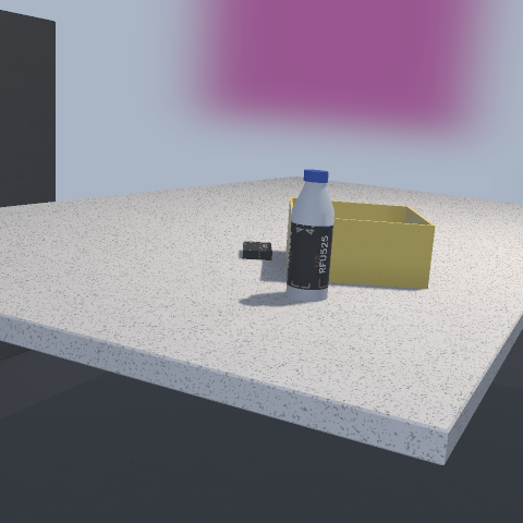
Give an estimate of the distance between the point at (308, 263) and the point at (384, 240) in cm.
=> 15.0
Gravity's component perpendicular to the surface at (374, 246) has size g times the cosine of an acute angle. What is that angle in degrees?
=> 90
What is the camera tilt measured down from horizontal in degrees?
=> 12
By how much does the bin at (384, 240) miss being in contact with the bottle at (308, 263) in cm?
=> 5.2
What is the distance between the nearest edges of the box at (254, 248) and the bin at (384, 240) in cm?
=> 2.3
